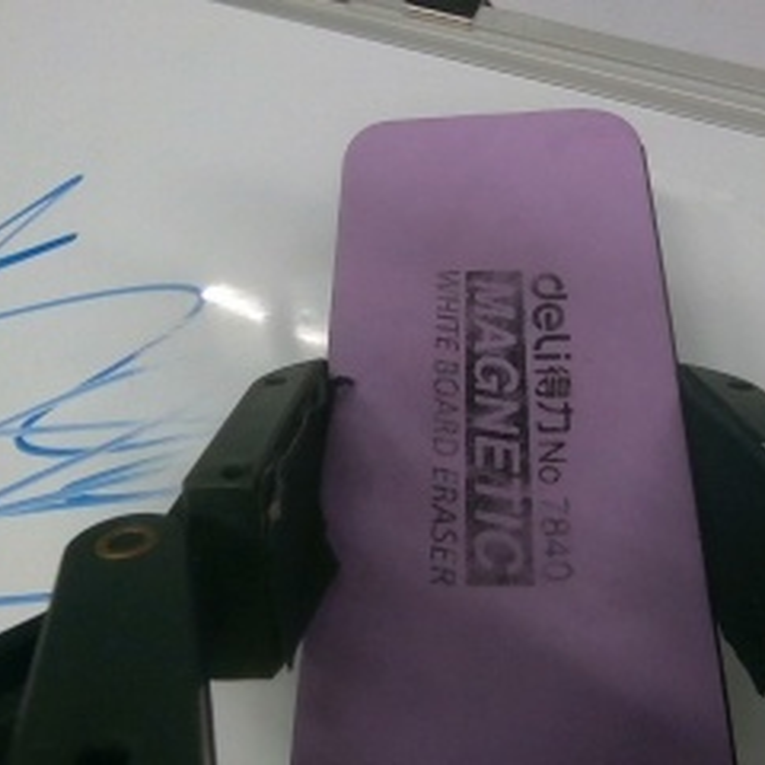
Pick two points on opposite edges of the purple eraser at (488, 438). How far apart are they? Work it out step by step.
True span: about 4.3 cm
Endpoints: (329, 438), (683, 438)
Span in pixels = 683 - 329 = 354 px
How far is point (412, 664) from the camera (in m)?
0.076
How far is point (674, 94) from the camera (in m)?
0.152
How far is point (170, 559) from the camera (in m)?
0.063
